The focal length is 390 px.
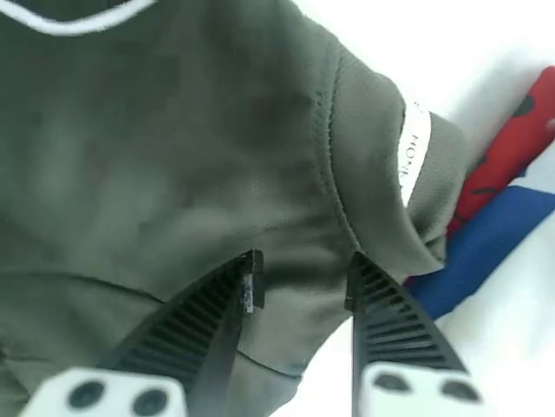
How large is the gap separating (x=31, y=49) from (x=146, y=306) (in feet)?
0.317

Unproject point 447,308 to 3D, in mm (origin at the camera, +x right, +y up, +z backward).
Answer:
(51, -32, -124)

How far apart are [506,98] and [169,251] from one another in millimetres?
136

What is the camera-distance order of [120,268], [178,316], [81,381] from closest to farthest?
[81,381] → [178,316] → [120,268]

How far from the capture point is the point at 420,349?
86 millimetres

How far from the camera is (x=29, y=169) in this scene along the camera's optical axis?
0.134 metres

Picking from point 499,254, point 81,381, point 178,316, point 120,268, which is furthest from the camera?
point 120,268

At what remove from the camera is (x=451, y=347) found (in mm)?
86

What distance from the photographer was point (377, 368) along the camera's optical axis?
0.255ft

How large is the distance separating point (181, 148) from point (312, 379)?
0.380ft

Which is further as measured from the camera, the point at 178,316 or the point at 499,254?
the point at 499,254

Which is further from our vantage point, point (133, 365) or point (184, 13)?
point (184, 13)

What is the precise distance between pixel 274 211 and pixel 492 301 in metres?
0.074

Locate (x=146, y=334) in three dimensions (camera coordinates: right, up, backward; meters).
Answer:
(-0.032, -0.029, -0.091)

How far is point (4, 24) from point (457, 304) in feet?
0.539

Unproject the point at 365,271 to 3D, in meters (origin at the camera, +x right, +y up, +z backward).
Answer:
(0.024, -0.019, -0.118)

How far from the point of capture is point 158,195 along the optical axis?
141 mm

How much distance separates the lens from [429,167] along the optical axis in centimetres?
12.5

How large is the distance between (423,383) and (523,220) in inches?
2.76

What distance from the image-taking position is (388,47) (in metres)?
0.135

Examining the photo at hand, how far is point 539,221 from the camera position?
0.375ft

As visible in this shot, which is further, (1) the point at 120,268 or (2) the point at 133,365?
(1) the point at 120,268

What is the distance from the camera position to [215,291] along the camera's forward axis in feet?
0.359
